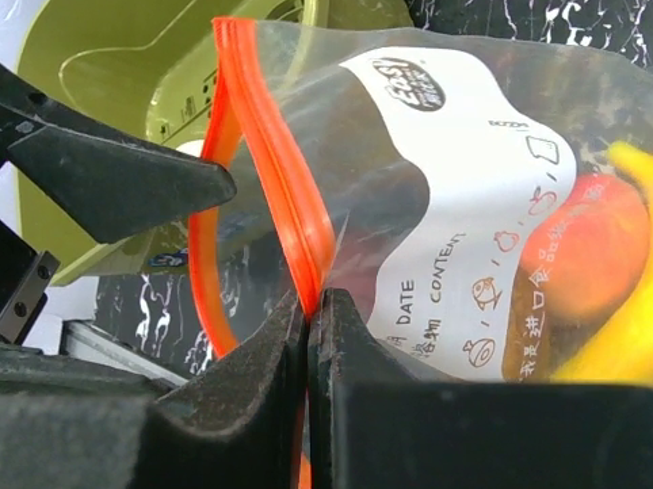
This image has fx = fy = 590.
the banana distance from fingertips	16.2 cm
